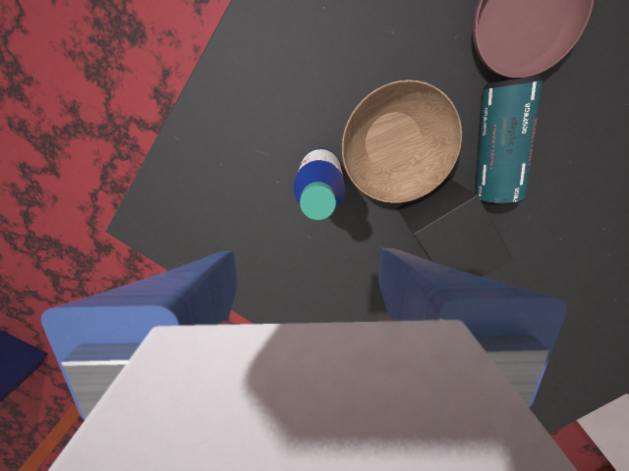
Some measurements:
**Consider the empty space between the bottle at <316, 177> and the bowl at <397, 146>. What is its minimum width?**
about 0.5 cm

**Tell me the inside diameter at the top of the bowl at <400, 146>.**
about 12.8 cm

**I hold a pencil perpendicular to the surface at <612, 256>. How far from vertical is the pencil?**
about 0 degrees

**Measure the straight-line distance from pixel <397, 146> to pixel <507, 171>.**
about 12.5 cm

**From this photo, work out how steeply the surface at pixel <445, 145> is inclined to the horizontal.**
about 57 degrees

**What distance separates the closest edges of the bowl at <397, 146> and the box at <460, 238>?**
about 1.4 cm

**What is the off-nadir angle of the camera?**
about 24 degrees

